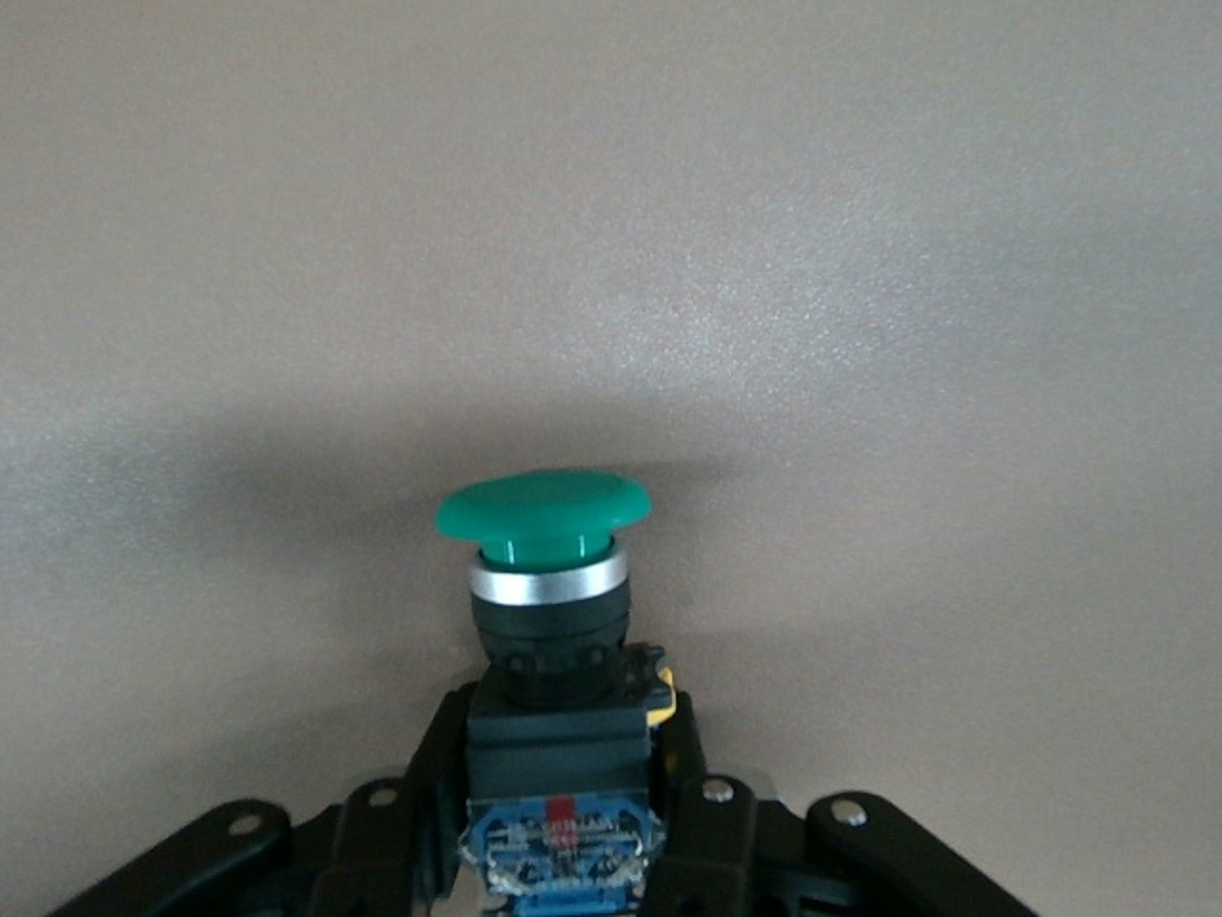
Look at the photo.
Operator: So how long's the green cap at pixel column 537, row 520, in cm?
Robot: 3.6 centimetres
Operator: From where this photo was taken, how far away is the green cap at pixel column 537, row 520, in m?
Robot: 0.127 metres
